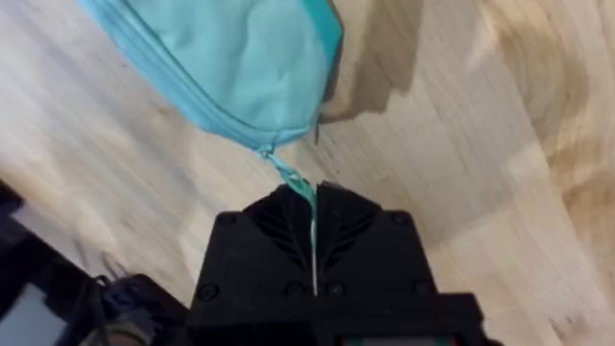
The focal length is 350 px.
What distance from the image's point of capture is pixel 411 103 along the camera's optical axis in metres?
0.22

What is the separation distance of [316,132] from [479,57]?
109 millimetres

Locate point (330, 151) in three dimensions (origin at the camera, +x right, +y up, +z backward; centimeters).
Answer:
(1.3, 1.2, -25.2)

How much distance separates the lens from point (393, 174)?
0.25m

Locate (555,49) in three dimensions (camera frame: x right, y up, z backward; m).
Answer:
(0.133, 0.065, -0.192)

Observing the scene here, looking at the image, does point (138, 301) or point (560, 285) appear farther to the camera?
point (138, 301)

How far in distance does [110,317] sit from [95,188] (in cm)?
18.8

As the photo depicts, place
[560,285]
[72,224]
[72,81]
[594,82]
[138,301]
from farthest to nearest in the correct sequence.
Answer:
[138,301] → [72,224] → [560,285] → [72,81] → [594,82]

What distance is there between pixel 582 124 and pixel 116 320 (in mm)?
479

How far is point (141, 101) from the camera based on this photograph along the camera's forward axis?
0.827ft

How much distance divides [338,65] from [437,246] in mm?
170

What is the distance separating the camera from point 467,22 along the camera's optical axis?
191 millimetres

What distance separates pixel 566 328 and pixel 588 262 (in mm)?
88

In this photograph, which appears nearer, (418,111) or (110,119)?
(418,111)

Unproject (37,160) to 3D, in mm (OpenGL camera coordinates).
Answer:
(-236, 7, -302)

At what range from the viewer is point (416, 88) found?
216 mm

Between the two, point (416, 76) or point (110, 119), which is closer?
point (416, 76)

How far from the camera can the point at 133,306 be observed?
1.264ft

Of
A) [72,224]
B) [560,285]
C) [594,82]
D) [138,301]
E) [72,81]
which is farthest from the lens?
[138,301]

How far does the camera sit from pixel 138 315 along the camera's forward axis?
1.284 ft

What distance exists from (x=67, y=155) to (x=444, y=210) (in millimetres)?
309

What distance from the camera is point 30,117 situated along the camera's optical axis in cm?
27.6

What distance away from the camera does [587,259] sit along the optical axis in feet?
0.89
